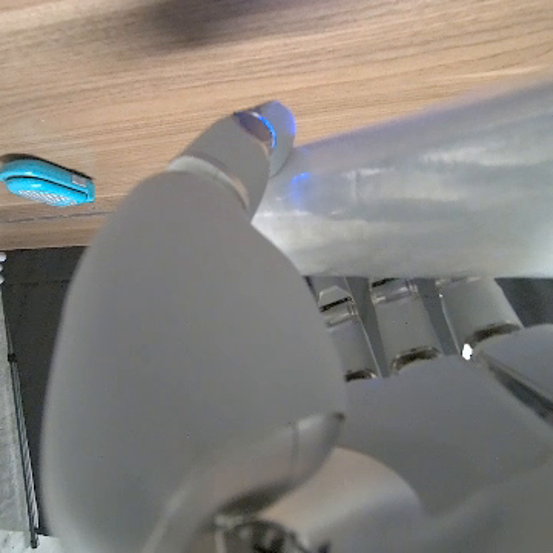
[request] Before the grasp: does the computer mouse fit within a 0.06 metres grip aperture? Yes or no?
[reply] yes
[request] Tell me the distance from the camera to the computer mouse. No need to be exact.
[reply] The computer mouse sits about 0.36 metres away.
